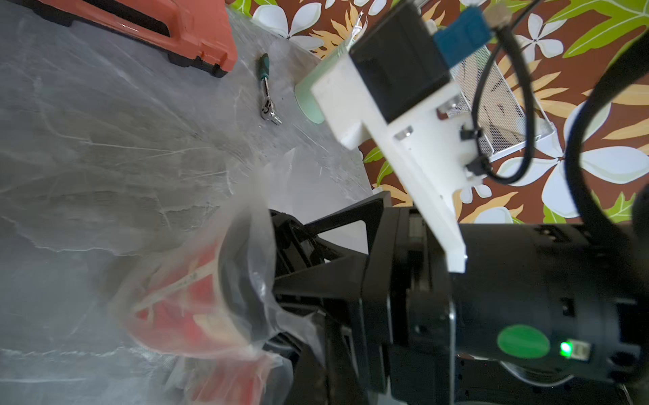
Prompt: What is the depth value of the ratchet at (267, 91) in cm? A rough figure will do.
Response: Close to 45 centimeters.

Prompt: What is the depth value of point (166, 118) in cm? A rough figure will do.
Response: Close to 31 centimeters.

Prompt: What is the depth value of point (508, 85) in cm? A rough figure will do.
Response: Close to 53 centimeters.

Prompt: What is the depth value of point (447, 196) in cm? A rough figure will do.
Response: Close to 9 centimeters.

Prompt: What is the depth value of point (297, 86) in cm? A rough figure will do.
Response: Close to 55 centimeters.

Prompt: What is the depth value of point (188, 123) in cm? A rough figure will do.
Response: Close to 33 centimeters.

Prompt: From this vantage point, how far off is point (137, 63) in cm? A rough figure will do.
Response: Its depth is about 30 centimeters.

